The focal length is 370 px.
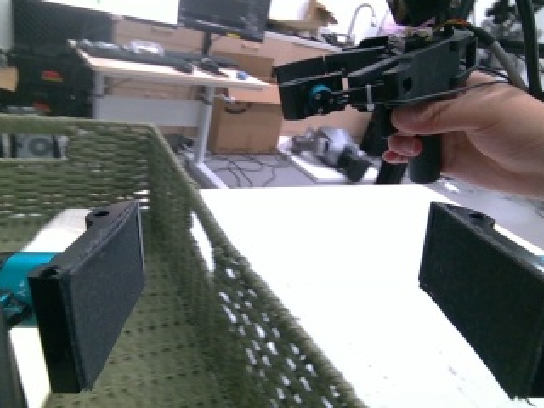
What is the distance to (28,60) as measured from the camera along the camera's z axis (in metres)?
2.25

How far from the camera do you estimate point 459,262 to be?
8.9 cm

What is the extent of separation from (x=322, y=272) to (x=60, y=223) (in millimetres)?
288

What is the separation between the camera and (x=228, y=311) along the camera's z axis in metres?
0.24

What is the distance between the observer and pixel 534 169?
9.79 inches

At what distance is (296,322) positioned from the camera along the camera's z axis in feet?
0.60

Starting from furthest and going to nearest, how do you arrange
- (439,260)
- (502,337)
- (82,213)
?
1. (82,213)
2. (439,260)
3. (502,337)

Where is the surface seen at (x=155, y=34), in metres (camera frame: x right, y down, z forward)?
(-0.687, -0.995, 2.118)

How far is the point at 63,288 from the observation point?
0.06m

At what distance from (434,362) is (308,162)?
2.49m

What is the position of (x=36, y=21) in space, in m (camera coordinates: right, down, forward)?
(-1.556, -1.209, 2.316)

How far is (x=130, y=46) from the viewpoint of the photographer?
1.62 m

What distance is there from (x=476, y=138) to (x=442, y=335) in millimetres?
231

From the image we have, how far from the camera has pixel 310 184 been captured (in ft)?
8.19

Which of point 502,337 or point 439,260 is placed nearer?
point 502,337

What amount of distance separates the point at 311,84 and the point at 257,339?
0.16 m

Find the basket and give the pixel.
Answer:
(209, 255)

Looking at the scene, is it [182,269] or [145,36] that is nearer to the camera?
[182,269]
